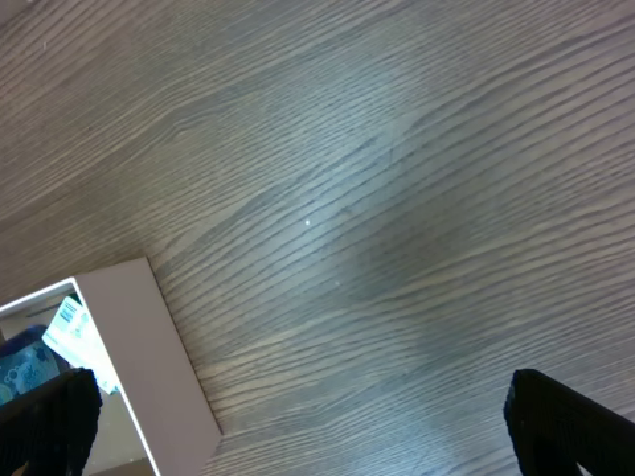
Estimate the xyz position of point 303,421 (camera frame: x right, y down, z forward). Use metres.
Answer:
(-0.013, 0.167, 0.391)

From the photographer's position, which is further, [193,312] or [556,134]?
[193,312]

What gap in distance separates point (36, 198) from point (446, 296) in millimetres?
394

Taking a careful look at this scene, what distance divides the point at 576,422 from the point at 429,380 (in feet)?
1.036

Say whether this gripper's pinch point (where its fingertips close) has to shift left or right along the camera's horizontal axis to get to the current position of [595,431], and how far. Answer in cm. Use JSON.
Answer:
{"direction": "right", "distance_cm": 4.9}

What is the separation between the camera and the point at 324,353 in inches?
15.02

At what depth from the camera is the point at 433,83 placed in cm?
34.7

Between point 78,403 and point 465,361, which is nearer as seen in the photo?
point 78,403

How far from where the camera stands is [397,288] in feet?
1.206

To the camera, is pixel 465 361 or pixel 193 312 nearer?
pixel 465 361

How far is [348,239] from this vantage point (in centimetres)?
36.9

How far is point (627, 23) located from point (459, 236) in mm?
197

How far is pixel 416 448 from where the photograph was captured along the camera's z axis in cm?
38.0

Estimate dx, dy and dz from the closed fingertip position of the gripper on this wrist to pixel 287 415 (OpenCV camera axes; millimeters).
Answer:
(-23, 129, 297)

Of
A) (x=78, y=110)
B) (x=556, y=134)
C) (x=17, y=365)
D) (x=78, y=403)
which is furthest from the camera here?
(x=78, y=110)

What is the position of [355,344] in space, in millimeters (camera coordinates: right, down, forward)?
(32, 93, 377)

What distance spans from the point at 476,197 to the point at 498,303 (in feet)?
0.291

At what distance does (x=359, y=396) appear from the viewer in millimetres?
382

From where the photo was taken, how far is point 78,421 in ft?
0.279

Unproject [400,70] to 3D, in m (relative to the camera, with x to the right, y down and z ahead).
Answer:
(0.066, -0.135, 0.349)

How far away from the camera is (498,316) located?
1.181 ft

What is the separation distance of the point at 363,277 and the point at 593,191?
7.50 inches

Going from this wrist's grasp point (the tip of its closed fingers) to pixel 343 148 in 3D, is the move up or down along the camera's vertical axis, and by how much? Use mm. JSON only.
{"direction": "up", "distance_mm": 109}

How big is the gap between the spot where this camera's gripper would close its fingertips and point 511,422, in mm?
48

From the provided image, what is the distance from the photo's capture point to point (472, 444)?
0.374m

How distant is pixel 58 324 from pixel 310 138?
0.284 metres

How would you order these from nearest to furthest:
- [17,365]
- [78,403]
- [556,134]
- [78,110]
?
[78,403] < [556,134] < [17,365] < [78,110]
